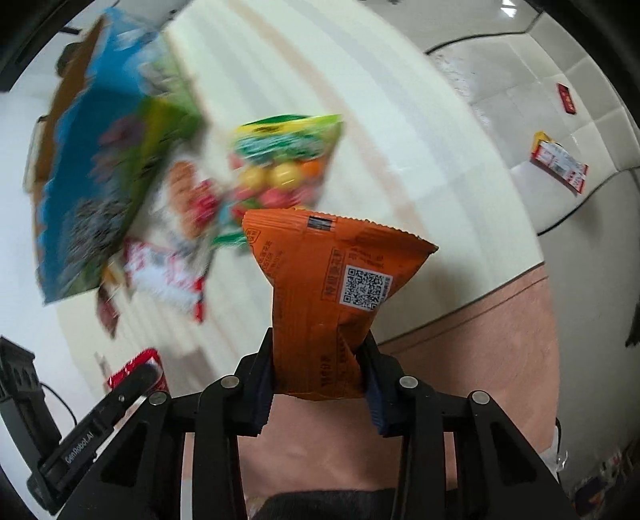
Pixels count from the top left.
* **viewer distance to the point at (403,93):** 123 millimeters
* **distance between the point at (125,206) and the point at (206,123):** 119 millimeters
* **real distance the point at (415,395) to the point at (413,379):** 8 millimeters
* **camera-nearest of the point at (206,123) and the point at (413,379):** the point at (413,379)
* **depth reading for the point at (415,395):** 65 millimeters
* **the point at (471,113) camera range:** 111 millimeters
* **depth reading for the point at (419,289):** 149 millimeters
